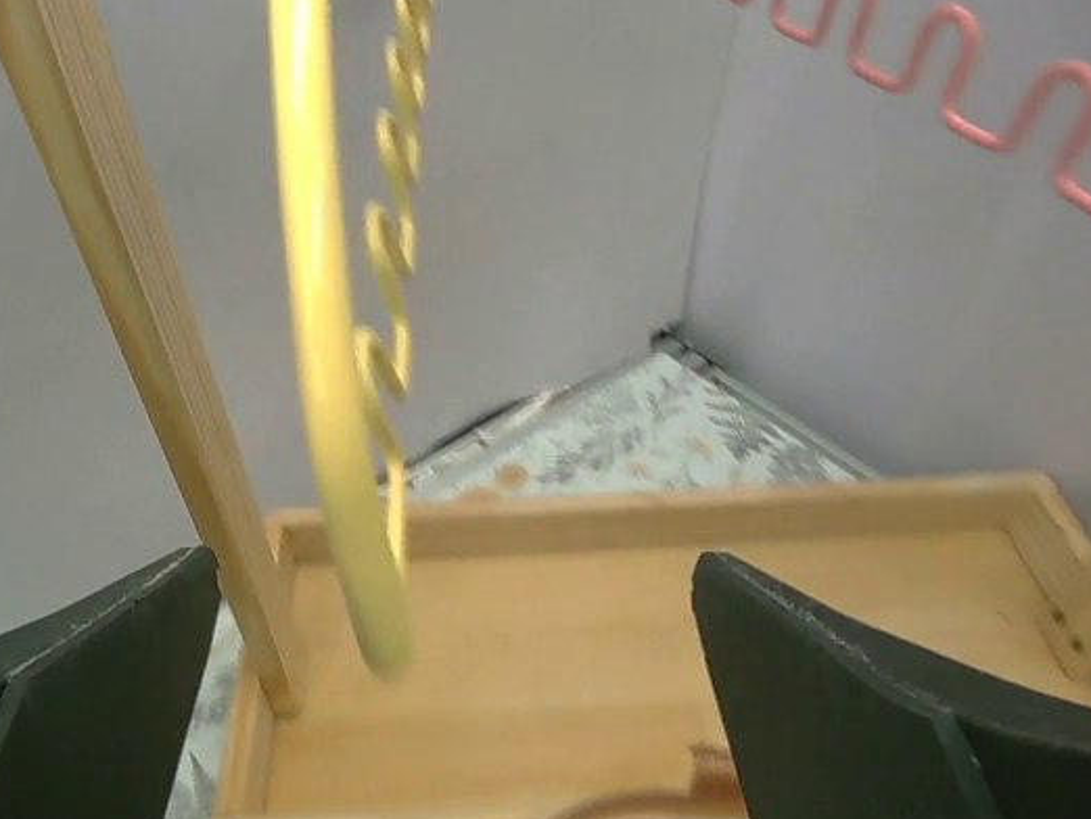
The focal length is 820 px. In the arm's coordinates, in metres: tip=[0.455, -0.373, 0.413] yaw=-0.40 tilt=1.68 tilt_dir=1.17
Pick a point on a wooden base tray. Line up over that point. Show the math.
Wooden base tray: pixel (554, 692)
Spot straight below the gripper: below the picture
Gap right in the picture ≈ 0.052 m
Gap up in the picture ≈ 0.190 m
Picture right, in the arm's axes = (cos(yaw), sin(yaw)) = (cos(-0.40), sin(-0.40)) = (0.921, -0.389)
Picture up, in the arm's axes = (-sin(yaw), cos(yaw)) = (0.389, 0.921)
Move = gap right · picture right + gap up · picture up = 0.052 · (0.921, -0.389) + 0.190 · (0.389, 0.921) = (0.122, 0.155) m
Target = tip + move = (0.455, -0.373) + (0.122, 0.155) = (0.577, -0.218) m
Length of the move = √(0.122² + 0.155²) = 0.197 m
Lined up before the move (within 0.02 m)? 0.197 ≥ 0.02, so no
